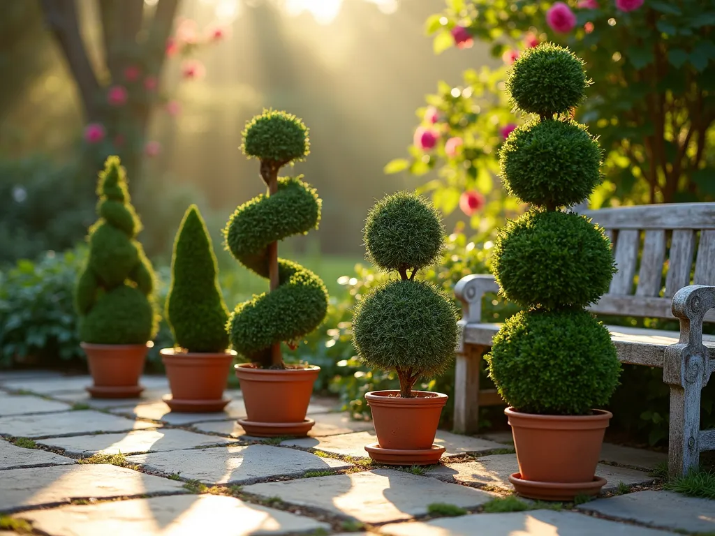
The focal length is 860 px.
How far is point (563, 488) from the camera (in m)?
3.37
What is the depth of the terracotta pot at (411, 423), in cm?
398.8
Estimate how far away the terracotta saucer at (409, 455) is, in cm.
398.6
